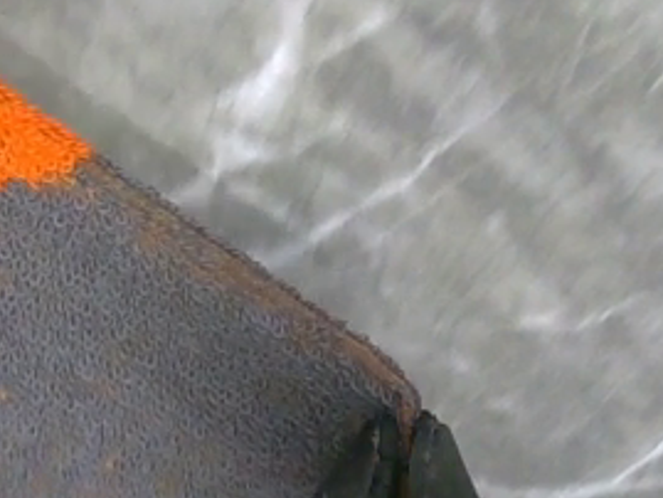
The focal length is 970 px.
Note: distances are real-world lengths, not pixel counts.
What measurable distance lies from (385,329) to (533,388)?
0.033 meters

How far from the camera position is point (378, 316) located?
16.7cm

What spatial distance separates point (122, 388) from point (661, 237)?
0.103 meters

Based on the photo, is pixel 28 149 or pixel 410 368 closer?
pixel 28 149

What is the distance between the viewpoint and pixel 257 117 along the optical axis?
0.515 feet

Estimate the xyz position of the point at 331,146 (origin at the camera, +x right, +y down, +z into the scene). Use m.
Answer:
(0.000, -0.016, 0.161)

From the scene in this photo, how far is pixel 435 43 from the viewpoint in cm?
16.4

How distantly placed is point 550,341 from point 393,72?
0.058 meters

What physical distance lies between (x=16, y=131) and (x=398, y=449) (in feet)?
0.224

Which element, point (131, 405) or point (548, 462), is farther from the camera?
point (548, 462)

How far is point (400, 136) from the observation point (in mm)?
164

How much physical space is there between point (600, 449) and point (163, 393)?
0.288 feet

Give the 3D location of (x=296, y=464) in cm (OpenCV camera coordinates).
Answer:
(-0.5, 3.5, 15.4)

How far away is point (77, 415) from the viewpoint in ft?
0.483

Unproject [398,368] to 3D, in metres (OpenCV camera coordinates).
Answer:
(0.012, 0.021, 0.169)

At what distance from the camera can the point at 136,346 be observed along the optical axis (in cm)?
14.6

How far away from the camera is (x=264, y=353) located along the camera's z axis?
15.0 cm

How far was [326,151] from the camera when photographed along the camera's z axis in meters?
0.161

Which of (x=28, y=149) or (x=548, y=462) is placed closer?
(x=28, y=149)

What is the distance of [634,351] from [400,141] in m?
0.064

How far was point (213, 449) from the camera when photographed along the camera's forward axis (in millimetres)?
152
